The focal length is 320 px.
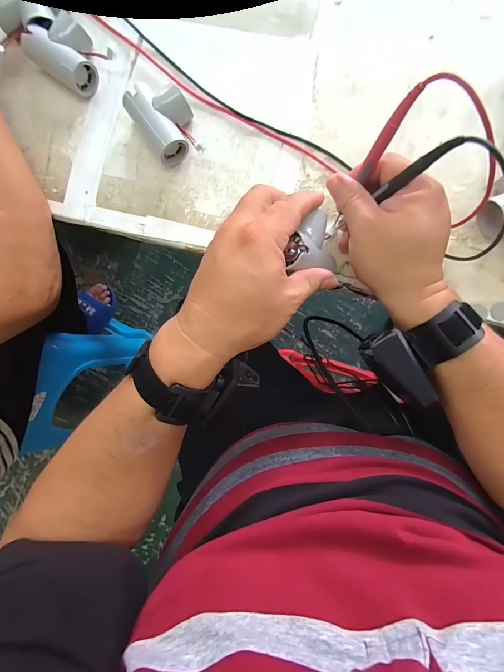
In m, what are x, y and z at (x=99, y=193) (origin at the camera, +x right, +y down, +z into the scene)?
(-0.168, -0.157, 0.357)

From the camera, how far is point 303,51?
1.102 feet

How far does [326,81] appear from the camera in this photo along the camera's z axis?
0.334 metres

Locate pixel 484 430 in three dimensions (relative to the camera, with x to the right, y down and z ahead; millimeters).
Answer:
(180, 73, 250)

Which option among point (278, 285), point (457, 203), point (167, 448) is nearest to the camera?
point (278, 285)

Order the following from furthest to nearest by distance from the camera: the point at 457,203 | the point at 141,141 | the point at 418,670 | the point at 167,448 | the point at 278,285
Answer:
1. the point at 141,141
2. the point at 457,203
3. the point at 167,448
4. the point at 278,285
5. the point at 418,670

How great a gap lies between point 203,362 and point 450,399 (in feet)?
0.673

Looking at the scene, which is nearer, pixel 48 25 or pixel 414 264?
pixel 414 264

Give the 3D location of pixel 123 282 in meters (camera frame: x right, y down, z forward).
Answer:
(-0.452, -0.187, 1.138)

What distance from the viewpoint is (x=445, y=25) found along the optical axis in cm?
32.5

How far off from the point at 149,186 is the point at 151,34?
0.550 ft

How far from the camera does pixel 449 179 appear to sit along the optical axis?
323 millimetres

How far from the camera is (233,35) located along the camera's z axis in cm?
34.5

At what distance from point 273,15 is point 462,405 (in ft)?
1.405

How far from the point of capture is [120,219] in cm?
35.4

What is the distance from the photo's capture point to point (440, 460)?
11.70 inches

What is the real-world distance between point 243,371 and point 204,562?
5.47 inches

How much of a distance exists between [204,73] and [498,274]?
1.206ft

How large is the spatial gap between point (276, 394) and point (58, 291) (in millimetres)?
343

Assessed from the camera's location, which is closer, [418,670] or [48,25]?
[418,670]

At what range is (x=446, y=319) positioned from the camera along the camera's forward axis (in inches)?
9.79

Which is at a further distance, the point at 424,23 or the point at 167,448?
the point at 424,23

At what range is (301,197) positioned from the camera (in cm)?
24.4
